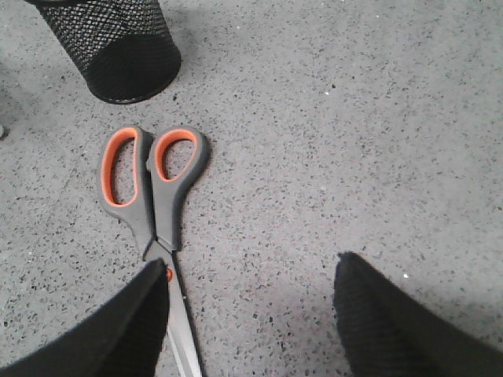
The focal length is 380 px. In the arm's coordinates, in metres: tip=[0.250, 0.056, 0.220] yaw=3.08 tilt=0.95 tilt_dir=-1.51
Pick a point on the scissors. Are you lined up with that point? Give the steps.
Scissors: at (152, 212)
Where the gripper would land if it went straight down: (291, 349)
Offset right in the image ≈ -0.083 m
Offset up in the image ≈ 0.086 m
Image right, in the arm's axes = (cos(yaw), sin(yaw)) = (cos(3.08), sin(3.08)) = (-0.998, 0.062)
Image up, in the arm's axes = (-sin(yaw), cos(yaw)) = (-0.062, -0.998)
Move = offset right × image right + offset up × image up = -0.083 × (-0.998, 0.062) + 0.086 × (-0.062, -0.998) = (0.078, -0.091) m
New position = tip + move = (0.250, 0.056) + (0.078, -0.091) = (0.328, -0.035) m
Length of the move = √(0.078² + (-0.091)²) = 0.120 m
Lined up (within 0.02 m)? 0.120 ≥ 0.02, so no
